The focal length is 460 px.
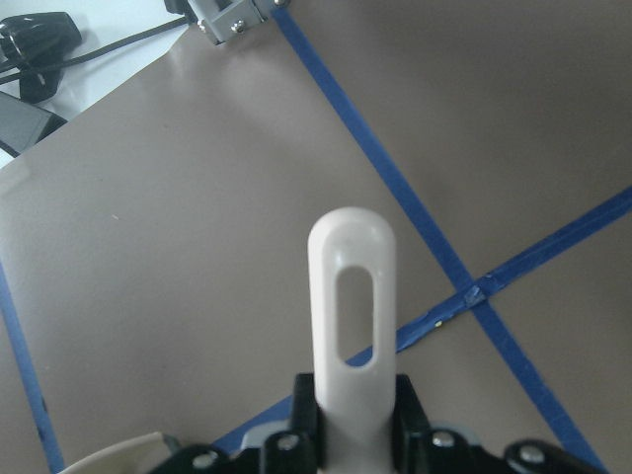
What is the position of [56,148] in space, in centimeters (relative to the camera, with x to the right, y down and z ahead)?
(-18.0, -6.2, 31.5)

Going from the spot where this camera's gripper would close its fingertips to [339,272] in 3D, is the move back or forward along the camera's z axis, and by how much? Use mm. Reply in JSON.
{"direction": "back", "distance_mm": 26}

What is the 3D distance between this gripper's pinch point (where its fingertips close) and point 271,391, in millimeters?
89

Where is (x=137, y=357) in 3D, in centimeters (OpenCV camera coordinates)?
(-10.3, 6.8, 26.3)

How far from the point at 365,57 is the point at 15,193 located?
253mm

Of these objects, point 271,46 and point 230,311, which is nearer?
point 230,311

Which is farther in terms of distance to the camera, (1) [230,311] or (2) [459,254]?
(1) [230,311]

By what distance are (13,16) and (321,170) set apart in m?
0.370

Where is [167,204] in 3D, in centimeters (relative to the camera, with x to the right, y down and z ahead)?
(-9.2, -2.1, 28.2)

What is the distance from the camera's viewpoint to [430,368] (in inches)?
8.74

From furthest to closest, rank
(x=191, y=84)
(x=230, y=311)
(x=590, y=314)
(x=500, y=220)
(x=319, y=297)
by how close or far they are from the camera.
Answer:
(x=191, y=84)
(x=230, y=311)
(x=500, y=220)
(x=590, y=314)
(x=319, y=297)

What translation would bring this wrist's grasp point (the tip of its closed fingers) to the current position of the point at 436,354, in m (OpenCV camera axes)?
(0.046, -0.002, 0.062)

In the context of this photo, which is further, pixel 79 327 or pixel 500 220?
pixel 79 327

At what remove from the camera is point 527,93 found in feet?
0.795

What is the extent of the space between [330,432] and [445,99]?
19.0cm

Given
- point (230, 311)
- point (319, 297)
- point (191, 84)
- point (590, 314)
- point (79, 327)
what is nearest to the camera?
point (319, 297)

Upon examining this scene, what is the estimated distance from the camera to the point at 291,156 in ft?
0.881

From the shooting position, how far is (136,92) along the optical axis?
0.309 m

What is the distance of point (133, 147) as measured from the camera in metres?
0.299

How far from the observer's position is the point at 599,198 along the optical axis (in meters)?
0.221

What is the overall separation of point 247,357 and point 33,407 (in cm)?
14.0

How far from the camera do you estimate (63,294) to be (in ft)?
0.938

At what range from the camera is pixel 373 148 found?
0.257 metres

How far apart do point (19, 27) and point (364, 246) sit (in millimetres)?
447

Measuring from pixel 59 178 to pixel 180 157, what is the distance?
3.58 inches

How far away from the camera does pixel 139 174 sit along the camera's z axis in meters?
0.293

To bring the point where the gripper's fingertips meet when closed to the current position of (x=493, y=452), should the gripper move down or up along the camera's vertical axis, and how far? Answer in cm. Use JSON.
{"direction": "down", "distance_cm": 3.9}
